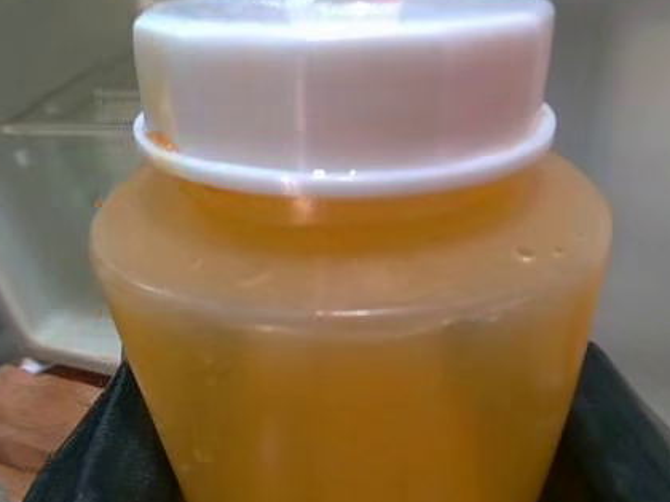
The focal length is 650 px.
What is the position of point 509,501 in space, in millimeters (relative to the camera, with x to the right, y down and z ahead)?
(17, 24, 62)

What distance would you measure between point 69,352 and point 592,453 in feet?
2.473

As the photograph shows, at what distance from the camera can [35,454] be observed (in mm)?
718

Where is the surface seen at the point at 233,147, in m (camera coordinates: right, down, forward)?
(-0.009, -0.009, 0.059)

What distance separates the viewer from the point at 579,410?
6.4cm

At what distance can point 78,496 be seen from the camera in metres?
0.055

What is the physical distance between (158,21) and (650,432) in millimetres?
59

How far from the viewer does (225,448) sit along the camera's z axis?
0.057 metres

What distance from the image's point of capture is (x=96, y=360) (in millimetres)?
718

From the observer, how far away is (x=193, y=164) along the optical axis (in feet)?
0.195

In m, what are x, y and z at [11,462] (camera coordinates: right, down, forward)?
(-0.398, 0.261, 0.764)

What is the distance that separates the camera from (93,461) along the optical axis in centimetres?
5.8

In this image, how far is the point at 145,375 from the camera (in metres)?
0.059

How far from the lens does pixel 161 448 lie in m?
0.061
